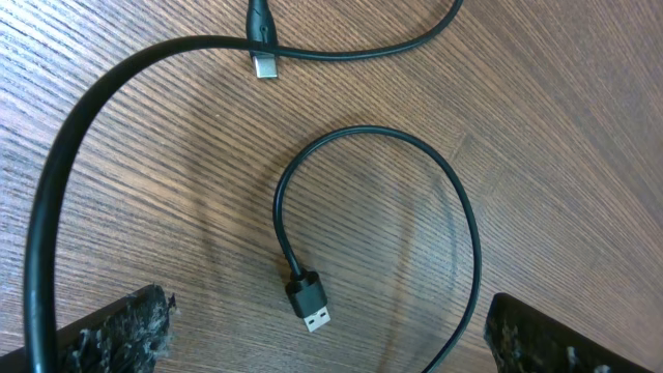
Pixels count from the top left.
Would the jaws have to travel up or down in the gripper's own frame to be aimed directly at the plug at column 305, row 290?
down
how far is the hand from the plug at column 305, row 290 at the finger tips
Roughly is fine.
about 5 centimeters
